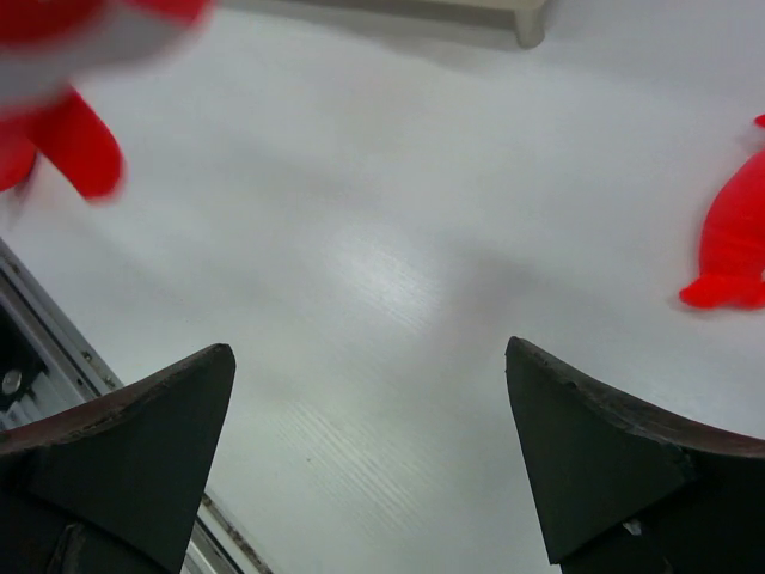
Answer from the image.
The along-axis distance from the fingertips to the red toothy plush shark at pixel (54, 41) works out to 2.7 inches.
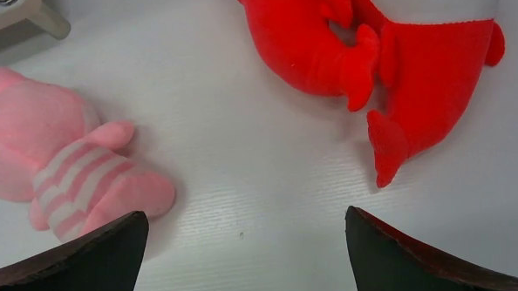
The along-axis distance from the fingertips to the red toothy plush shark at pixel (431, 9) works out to 5.8 inches.
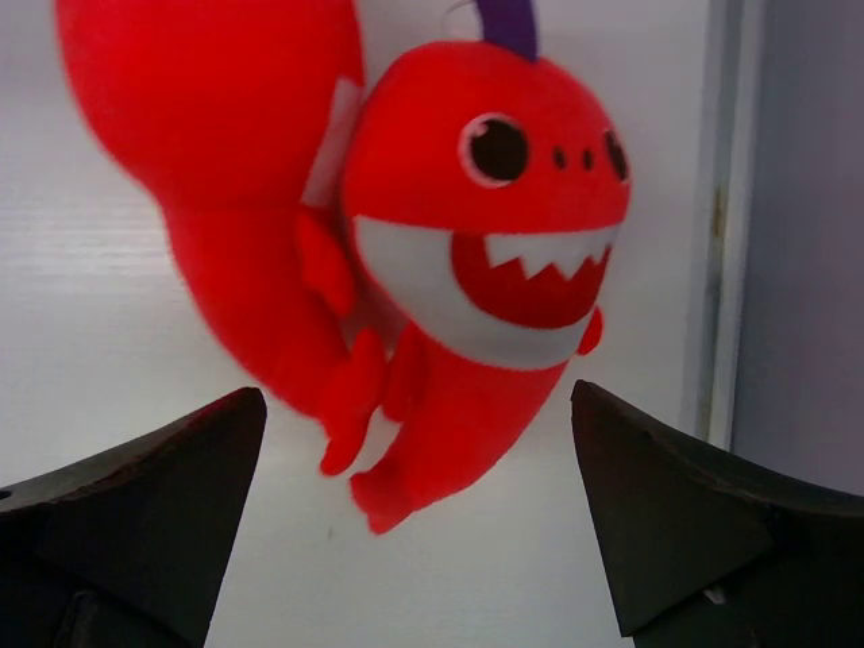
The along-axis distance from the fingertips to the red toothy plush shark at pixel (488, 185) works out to 2.8 inches.
